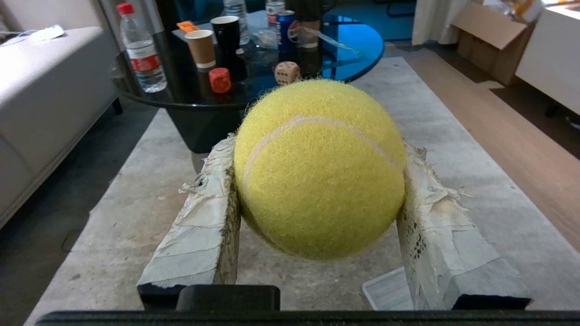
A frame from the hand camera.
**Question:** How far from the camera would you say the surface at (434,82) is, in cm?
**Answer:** 167.9 centimeters or so.

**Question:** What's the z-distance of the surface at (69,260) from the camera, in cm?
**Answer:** 90.6 centimeters, roughly.

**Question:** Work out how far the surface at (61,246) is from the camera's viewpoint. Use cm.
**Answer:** Close to 95.0 centimeters.

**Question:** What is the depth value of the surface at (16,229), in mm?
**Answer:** The depth is 1015 millimeters.

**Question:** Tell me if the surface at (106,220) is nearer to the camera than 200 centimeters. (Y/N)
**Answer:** Y

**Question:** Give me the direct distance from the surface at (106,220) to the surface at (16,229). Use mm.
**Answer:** I get 307 millimeters.

